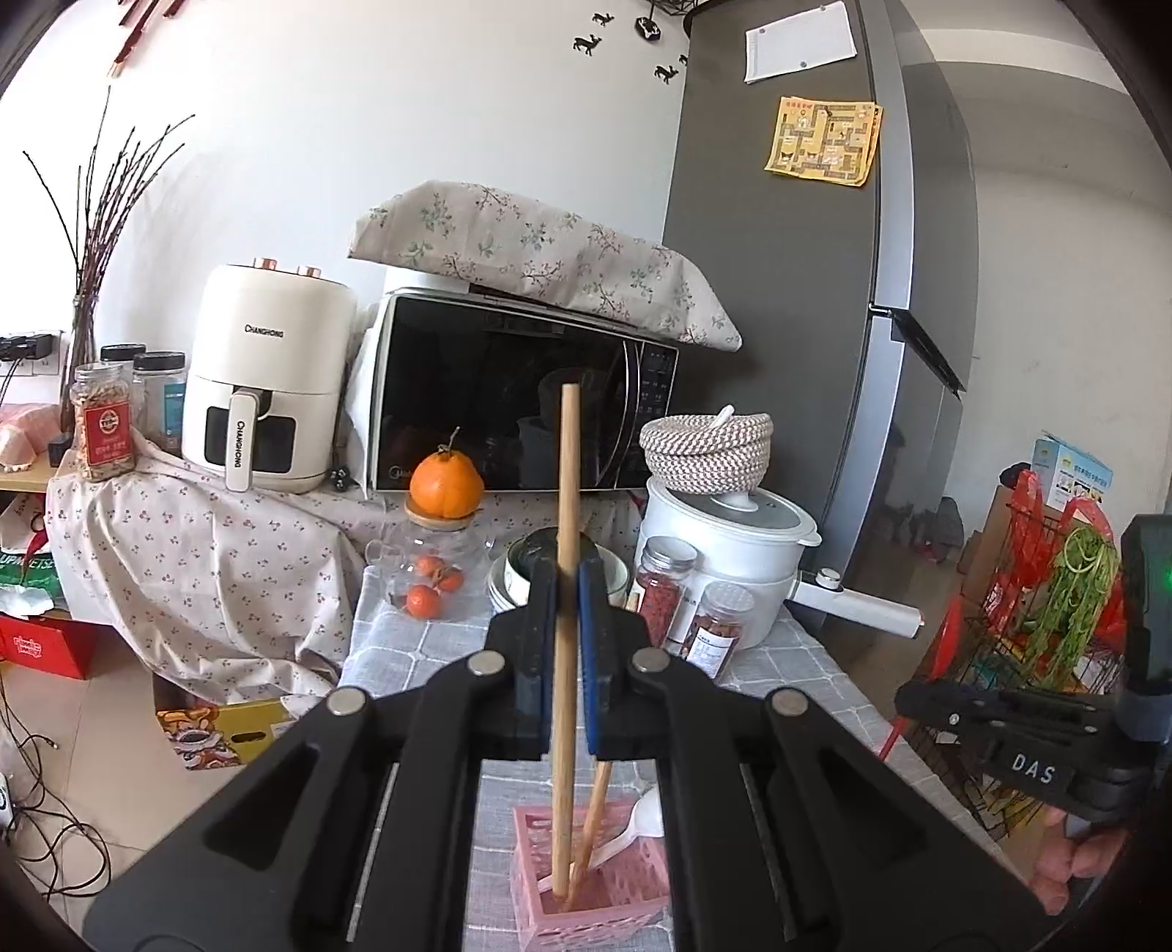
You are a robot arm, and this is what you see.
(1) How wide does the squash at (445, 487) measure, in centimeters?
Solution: 7.5 cm wide.
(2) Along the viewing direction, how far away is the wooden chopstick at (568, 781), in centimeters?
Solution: I'd say 11.2 cm.
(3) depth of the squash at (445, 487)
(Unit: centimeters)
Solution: It's about 45.4 cm away.
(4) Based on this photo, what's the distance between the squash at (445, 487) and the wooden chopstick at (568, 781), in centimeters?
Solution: Looks like 37.1 cm.
